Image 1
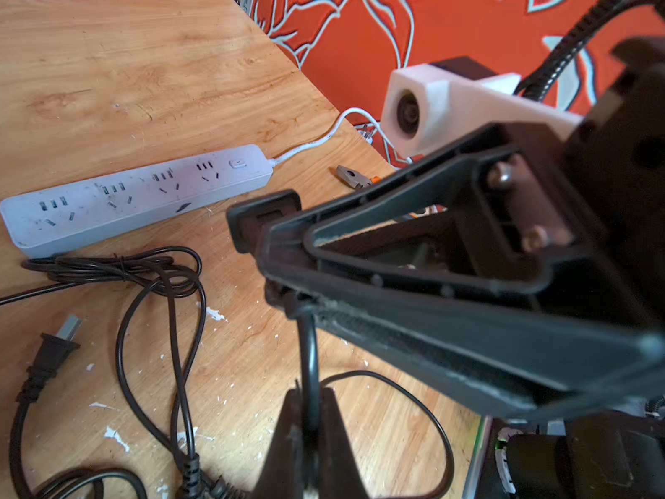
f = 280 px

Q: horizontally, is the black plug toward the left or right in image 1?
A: left
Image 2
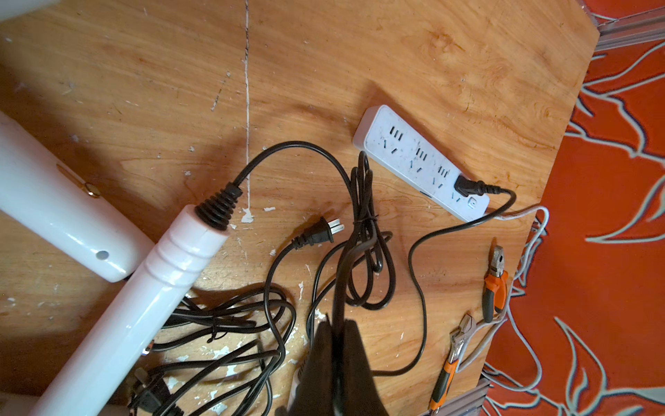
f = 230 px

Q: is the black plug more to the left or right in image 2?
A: right
